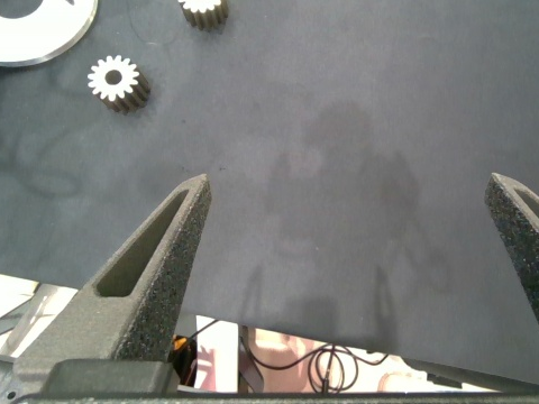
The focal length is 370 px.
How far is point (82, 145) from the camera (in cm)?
31.8
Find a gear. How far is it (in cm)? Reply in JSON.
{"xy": [119, 84], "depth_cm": 30.4}
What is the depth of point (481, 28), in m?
0.364
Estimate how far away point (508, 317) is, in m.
0.305
